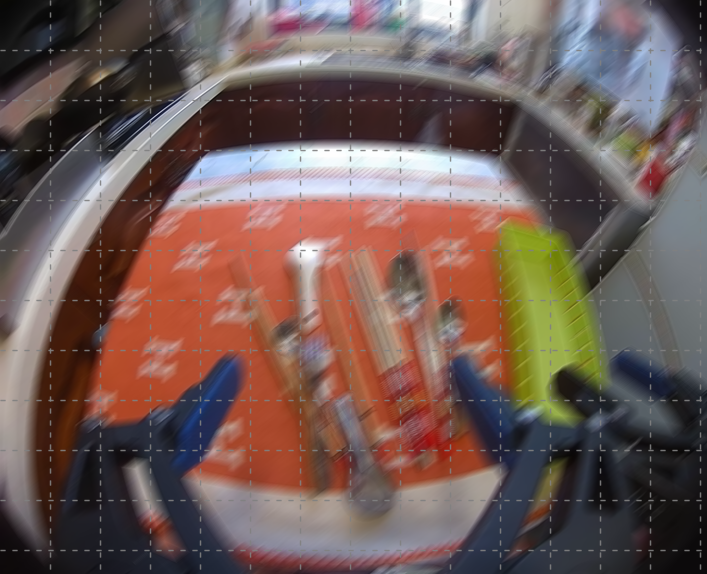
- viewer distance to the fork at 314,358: 242 mm.
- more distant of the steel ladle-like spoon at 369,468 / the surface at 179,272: The surface at 179,272.
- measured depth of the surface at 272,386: 242 mm.
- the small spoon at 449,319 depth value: 277 mm.
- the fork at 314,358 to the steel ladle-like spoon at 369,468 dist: 112 mm.
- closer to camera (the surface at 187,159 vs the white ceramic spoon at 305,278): The white ceramic spoon at 305,278.
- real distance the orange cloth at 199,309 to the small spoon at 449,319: 285 mm.
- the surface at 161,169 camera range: 485 mm.
